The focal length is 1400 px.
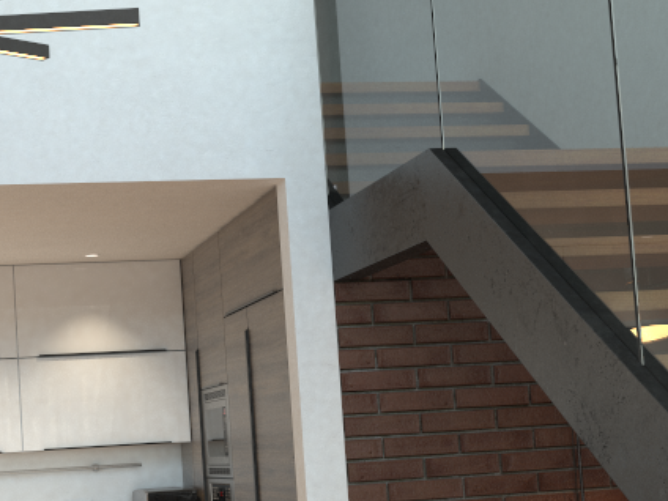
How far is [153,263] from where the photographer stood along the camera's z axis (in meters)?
7.16

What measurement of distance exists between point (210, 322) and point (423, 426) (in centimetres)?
163

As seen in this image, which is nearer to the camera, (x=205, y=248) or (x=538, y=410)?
(x=538, y=410)

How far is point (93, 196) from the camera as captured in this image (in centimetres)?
529

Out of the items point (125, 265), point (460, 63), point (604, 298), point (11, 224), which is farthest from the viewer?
point (125, 265)

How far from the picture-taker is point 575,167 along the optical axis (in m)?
3.49

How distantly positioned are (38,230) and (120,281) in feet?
3.80

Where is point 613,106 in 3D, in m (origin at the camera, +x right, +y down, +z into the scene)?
(0.63, -0.33, 3.31)

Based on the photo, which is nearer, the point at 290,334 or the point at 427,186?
the point at 427,186

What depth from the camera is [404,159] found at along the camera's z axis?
461 cm

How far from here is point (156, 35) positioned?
5180 mm

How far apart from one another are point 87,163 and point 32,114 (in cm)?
26

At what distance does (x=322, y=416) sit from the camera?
16.9 feet

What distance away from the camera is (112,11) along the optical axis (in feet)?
7.74

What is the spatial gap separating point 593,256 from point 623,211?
175 millimetres

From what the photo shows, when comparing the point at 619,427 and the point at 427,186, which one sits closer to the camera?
the point at 619,427

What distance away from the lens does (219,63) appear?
5.23 m

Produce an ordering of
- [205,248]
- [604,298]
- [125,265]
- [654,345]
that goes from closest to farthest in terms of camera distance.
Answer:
[654,345] → [604,298] → [205,248] → [125,265]

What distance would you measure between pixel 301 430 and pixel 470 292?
134 centimetres

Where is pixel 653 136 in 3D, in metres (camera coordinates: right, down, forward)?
(0.68, -0.24, 3.15)

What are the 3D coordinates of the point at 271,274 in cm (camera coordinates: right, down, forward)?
(-24, 10, 547)

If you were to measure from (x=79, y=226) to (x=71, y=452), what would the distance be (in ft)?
5.72

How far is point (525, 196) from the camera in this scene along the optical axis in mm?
3758
